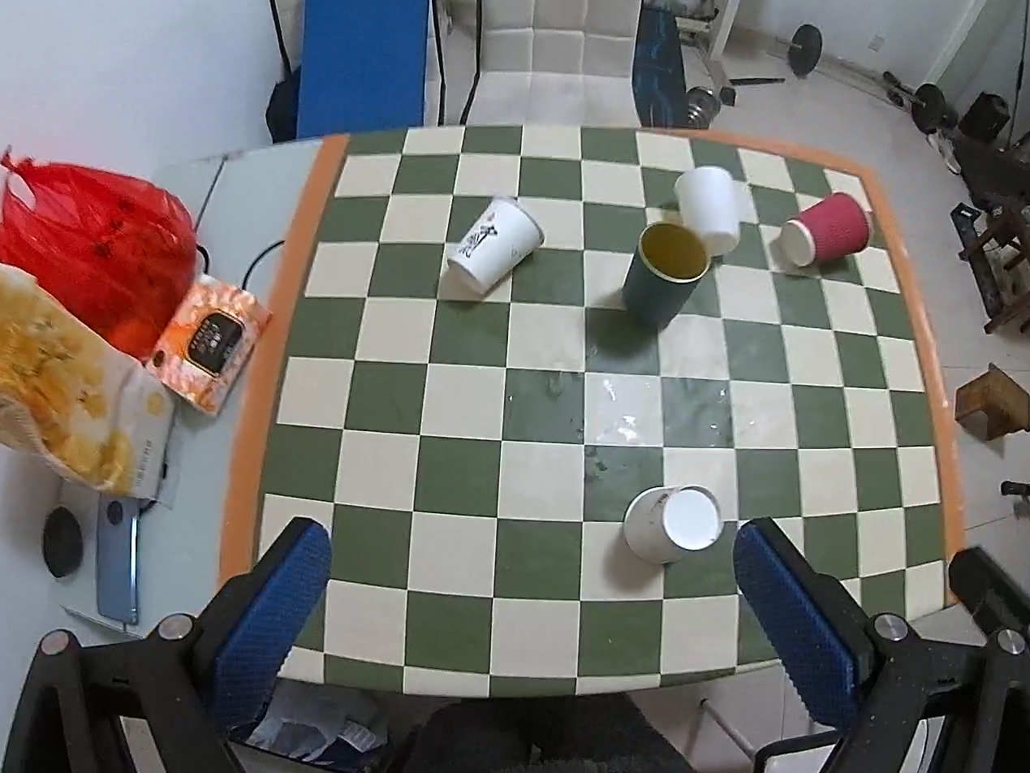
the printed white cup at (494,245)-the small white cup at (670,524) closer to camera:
the small white cup
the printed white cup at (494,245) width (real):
66 mm
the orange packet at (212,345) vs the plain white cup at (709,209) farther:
the plain white cup
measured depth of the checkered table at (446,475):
502 mm
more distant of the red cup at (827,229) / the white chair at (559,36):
the white chair
